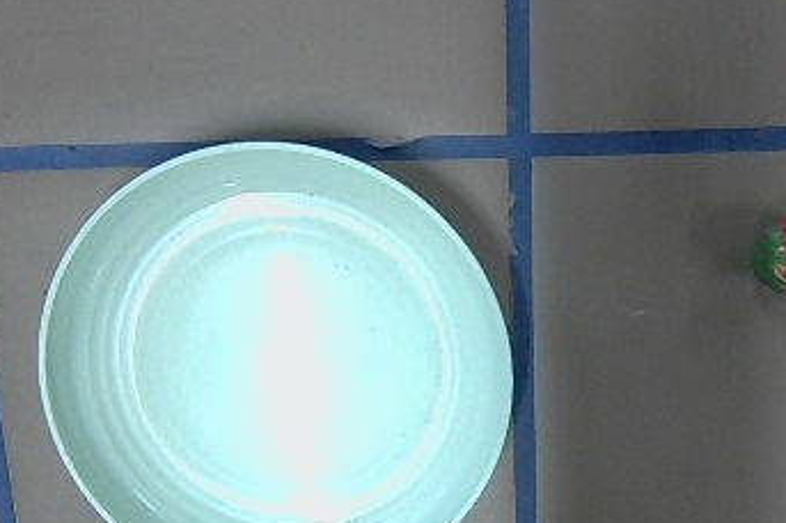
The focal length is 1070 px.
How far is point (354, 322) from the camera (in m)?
0.459
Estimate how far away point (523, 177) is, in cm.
45.1
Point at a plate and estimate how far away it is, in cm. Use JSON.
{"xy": [276, 356], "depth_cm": 46.3}
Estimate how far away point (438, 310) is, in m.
0.453
